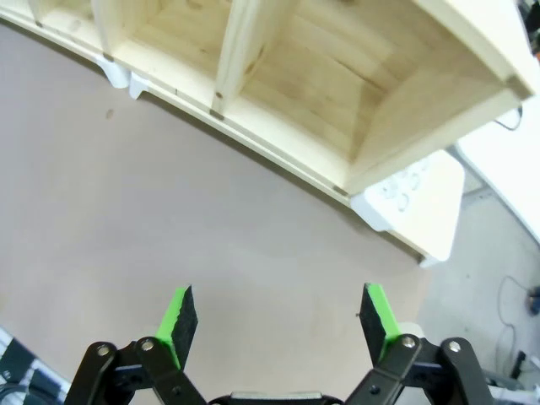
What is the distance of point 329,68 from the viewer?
1.401ft

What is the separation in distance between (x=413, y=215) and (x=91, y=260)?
0.466m

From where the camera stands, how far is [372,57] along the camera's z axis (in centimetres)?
38.5

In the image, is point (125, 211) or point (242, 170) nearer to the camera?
point (125, 211)

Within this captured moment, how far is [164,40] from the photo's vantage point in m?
0.370

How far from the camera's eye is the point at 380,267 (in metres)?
0.458

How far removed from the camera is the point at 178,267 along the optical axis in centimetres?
38.1

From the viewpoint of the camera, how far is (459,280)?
159.0 centimetres

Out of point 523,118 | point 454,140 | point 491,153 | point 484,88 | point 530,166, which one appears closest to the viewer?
point 484,88

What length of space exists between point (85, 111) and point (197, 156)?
19.4 cm

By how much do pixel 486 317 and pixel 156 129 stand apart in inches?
86.58

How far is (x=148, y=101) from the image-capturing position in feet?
1.368

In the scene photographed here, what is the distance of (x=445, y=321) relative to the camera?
4.926ft

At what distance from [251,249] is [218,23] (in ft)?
1.115

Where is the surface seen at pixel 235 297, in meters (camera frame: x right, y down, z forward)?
(-0.046, 0.118, 0.392)

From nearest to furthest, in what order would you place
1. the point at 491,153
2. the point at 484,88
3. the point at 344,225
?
the point at 484,88 < the point at 344,225 < the point at 491,153

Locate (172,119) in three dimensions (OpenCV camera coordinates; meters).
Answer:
(-0.144, -0.132, 0.421)

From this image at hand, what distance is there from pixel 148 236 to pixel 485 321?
2.155 meters

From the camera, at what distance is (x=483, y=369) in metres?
1.525

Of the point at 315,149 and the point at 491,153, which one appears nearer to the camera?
the point at 315,149

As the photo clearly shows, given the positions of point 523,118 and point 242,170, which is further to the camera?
point 523,118

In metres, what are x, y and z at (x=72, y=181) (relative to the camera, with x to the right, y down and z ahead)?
(-0.276, -0.038, 0.364)

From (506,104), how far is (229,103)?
0.304m
